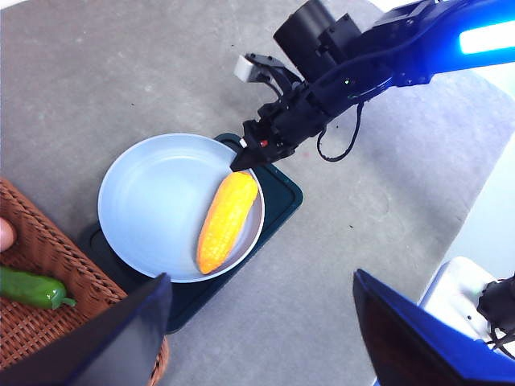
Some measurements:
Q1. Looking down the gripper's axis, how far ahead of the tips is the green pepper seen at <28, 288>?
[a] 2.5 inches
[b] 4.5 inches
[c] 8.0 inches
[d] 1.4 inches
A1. [c] 8.0 inches

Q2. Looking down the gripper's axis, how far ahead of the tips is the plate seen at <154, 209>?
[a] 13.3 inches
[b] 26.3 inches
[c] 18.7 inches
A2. [a] 13.3 inches

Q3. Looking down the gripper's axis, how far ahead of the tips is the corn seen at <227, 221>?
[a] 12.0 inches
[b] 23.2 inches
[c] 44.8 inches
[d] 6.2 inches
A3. [a] 12.0 inches

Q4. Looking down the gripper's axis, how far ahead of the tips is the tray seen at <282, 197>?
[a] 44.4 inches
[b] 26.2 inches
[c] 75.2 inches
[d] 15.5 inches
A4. [d] 15.5 inches

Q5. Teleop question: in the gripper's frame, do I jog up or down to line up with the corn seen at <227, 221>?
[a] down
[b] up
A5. [a] down

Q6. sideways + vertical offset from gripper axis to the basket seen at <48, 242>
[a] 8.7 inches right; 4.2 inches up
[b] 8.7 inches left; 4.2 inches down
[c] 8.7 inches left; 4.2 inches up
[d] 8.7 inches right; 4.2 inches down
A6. [b] 8.7 inches left; 4.2 inches down

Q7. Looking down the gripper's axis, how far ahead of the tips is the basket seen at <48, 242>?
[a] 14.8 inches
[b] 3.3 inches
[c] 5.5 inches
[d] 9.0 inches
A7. [d] 9.0 inches

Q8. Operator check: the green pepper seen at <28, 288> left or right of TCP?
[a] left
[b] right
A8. [a] left

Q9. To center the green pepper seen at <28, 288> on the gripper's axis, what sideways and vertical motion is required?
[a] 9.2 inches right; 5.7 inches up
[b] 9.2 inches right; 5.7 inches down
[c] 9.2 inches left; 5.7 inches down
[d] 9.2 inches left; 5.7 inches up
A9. [c] 9.2 inches left; 5.7 inches down

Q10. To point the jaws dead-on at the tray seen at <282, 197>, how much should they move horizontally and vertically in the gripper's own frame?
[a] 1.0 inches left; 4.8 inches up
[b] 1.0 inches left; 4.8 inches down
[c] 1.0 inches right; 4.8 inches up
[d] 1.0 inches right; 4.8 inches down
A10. [d] 1.0 inches right; 4.8 inches down

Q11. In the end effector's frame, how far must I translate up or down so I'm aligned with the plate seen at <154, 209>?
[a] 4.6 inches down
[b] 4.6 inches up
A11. [a] 4.6 inches down

